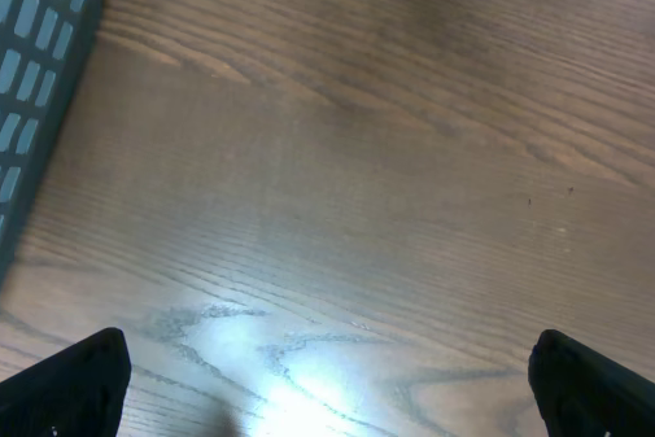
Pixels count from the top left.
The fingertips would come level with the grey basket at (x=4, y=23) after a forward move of 187 millimetres.
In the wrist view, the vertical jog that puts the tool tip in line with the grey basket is 60 millimetres up.
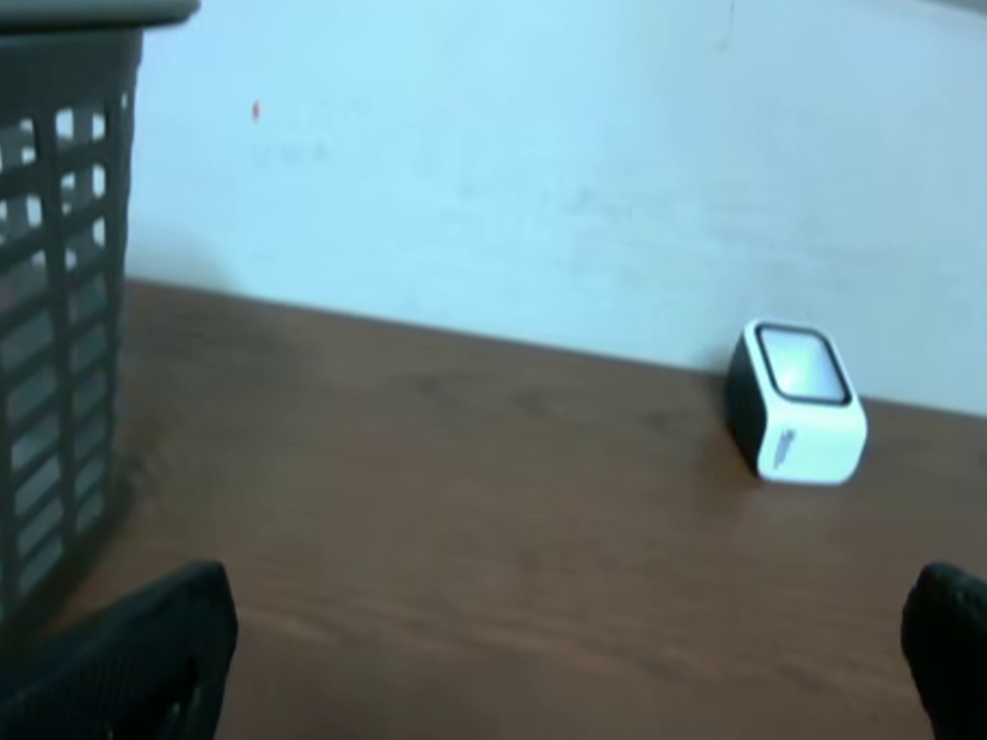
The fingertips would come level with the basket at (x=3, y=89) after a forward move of 142 millimetres.
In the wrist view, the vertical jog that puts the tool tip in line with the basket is 52 millimetres up.
